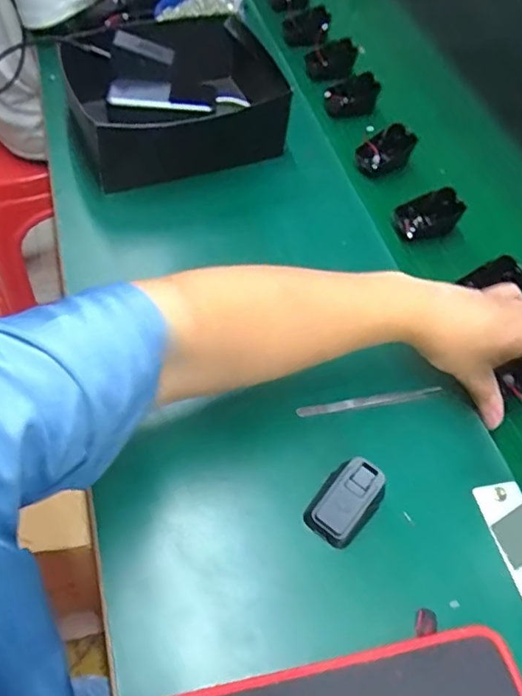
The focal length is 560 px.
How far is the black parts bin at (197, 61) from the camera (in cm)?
70.0
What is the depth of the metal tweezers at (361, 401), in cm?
51.6
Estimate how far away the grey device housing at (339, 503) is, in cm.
45.3
